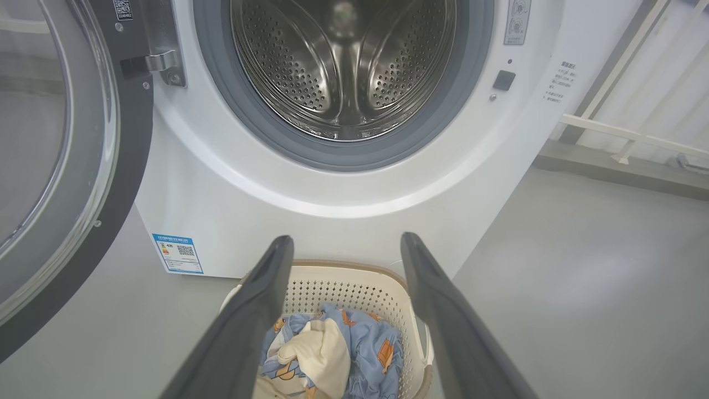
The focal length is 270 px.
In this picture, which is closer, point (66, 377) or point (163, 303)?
point (66, 377)

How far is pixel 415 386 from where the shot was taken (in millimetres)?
374

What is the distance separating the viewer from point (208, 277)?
56.3 centimetres

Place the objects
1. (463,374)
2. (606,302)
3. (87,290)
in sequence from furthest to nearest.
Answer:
(606,302), (87,290), (463,374)

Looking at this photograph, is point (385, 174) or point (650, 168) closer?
point (385, 174)

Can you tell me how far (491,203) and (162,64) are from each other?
0.47 meters

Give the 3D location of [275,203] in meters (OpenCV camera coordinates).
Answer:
(-0.119, 0.016, 0.427)

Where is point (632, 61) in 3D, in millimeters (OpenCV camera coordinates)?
(1137, -535, 1065)

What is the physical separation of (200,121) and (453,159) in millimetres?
348

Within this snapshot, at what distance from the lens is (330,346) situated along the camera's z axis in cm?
40.5

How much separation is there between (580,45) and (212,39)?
40.6 cm

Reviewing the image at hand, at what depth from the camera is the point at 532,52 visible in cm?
31.6

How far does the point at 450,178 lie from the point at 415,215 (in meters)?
0.08

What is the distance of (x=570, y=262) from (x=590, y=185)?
0.64 metres

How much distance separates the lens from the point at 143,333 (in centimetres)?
46.5

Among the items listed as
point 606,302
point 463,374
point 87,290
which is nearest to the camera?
point 463,374

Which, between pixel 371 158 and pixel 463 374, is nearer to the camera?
pixel 463 374

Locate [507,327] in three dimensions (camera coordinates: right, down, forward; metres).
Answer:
(0.334, 0.289, 0.590)

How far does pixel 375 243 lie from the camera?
0.50 m

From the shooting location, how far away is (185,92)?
1.066 ft

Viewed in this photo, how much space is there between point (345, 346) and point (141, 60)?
0.45 metres

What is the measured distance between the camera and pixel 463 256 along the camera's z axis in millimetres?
534

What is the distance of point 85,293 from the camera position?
1.621ft
